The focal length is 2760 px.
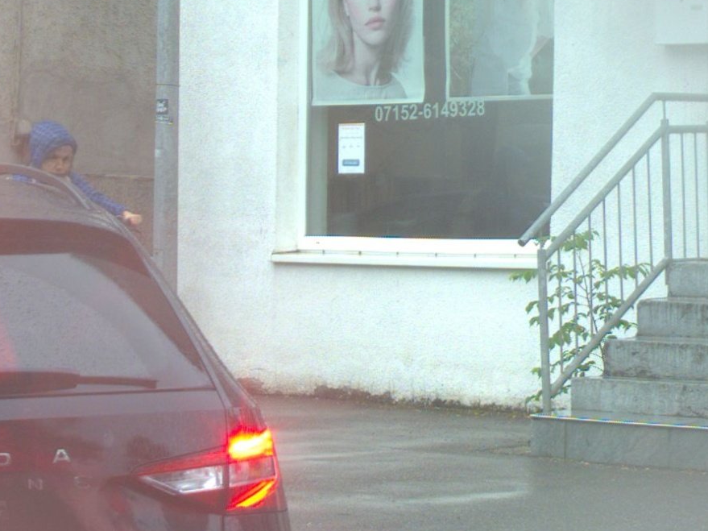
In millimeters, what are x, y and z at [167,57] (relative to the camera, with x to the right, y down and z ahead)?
(-1420, -1575, 21030)

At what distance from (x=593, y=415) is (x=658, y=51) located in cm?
253

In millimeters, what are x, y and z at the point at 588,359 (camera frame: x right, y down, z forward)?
(1306, 521, 15350)

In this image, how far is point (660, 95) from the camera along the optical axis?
1503cm

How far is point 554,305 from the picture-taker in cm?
1551

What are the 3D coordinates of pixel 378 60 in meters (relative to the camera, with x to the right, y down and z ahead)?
(0.15, -1.23, 16.74)

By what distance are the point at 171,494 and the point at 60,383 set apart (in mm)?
314

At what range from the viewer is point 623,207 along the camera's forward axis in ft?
49.6

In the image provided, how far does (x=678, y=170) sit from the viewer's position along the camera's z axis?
49.0ft

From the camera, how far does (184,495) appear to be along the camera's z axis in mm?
5605

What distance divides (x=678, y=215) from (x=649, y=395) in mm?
1853

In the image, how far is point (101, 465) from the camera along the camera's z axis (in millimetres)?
5566

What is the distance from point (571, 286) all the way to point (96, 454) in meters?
10.1

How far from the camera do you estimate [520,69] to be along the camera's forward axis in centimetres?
1598

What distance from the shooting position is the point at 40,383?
5.55m

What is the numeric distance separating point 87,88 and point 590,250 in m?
7.05

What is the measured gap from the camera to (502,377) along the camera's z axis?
1578cm

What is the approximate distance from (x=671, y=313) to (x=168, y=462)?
860 cm
